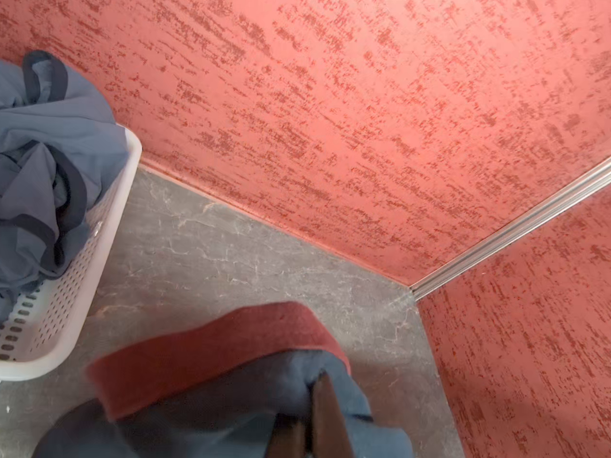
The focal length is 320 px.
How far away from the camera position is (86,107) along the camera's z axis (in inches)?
17.76

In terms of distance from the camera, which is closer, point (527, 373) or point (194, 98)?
point (194, 98)

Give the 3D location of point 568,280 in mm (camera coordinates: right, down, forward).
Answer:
(625, 113, 774)

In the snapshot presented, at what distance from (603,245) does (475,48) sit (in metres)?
0.55

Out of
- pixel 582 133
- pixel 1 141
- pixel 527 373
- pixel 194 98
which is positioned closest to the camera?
pixel 1 141

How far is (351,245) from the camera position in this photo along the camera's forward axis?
0.89m

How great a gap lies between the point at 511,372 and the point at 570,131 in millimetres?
545

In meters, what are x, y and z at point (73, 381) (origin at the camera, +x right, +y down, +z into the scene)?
(-0.268, 0.164, 0.389)

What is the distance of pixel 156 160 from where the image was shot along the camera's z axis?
0.63m

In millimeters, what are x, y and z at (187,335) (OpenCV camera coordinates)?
(-39, 33, 111)

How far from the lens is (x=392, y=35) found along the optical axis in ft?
1.63

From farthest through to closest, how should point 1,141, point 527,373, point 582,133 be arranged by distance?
point 527,373 > point 582,133 > point 1,141

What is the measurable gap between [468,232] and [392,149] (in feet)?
1.26

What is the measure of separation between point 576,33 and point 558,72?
6.3cm

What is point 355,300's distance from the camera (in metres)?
0.80

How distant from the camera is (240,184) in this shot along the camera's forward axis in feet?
2.31

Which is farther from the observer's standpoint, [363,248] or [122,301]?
[363,248]

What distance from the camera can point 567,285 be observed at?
774 millimetres

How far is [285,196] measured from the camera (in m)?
0.74

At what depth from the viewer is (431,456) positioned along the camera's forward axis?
0.69 m

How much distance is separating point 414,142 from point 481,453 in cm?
72.7

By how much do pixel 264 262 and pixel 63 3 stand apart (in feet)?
1.66

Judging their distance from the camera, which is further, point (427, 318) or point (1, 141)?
point (427, 318)
